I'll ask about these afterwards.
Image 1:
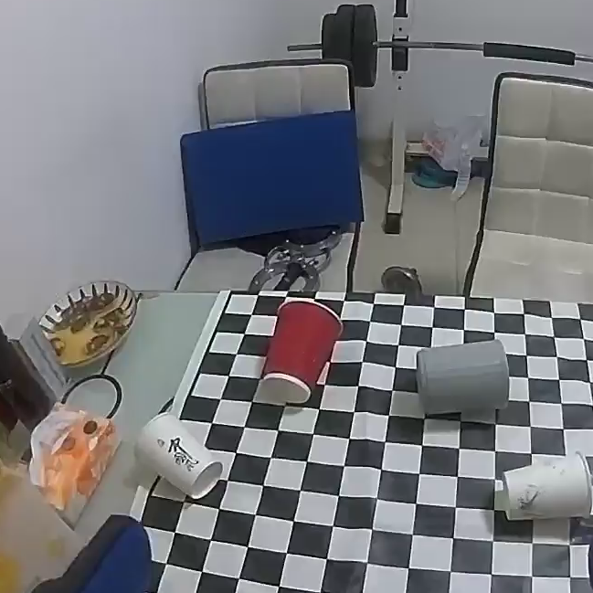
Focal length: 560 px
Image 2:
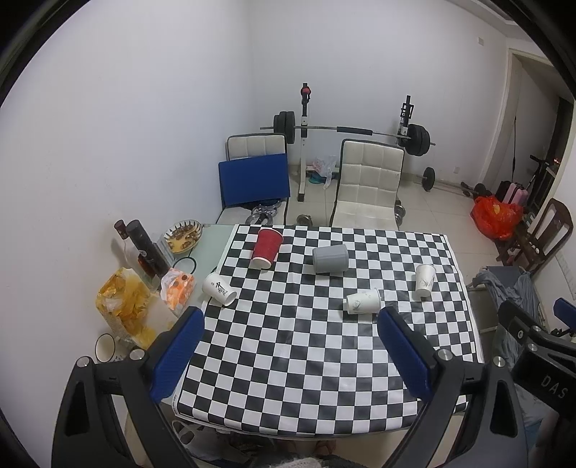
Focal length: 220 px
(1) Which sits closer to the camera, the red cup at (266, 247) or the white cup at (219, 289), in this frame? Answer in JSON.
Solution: {"value": "white cup"}
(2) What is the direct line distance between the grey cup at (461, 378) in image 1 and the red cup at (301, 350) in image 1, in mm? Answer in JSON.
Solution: {"value_mm": 199}
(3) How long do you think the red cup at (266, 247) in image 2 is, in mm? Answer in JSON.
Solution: {"value_mm": 136}
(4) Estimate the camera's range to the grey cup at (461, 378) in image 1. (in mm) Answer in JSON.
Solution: {"value_mm": 648}
